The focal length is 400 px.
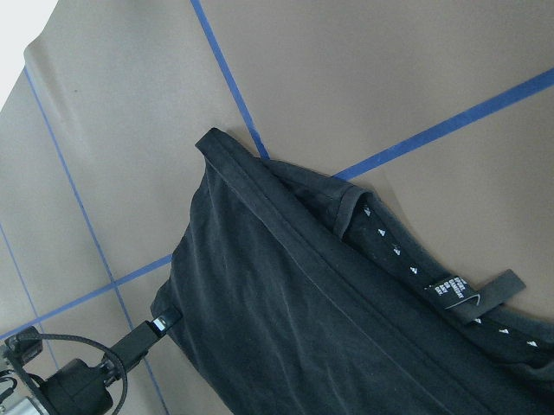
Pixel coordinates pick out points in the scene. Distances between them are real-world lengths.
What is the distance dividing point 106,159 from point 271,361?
370 mm

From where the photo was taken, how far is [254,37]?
1.244 feet

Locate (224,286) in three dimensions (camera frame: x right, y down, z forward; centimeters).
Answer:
(-6.5, 9.7, 48.4)

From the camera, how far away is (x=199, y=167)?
1.522 ft

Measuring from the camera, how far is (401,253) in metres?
0.332

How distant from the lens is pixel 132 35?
0.488 meters

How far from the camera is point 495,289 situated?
0.973 feet

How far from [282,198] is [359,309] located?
0.125 meters

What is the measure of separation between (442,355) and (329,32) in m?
0.276

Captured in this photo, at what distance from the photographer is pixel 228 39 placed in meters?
0.399

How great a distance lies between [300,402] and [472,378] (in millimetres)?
204

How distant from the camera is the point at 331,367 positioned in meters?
0.406

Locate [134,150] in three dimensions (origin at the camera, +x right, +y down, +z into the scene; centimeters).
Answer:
(-19.4, -7.6, 54.1)

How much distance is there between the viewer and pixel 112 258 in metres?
0.644

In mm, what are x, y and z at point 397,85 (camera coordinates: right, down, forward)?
(91, -92, 304)

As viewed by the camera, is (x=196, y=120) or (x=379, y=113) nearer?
(x=379, y=113)

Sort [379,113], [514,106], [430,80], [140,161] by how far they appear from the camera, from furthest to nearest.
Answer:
[140,161] > [379,113] > [430,80] > [514,106]

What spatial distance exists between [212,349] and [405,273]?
0.990 ft

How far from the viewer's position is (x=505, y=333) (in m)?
0.296

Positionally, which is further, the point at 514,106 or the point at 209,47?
the point at 209,47

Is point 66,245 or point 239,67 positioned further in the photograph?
point 66,245

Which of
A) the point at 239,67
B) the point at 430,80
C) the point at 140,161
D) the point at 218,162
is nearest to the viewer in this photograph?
the point at 430,80

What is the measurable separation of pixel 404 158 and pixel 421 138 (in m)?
0.021
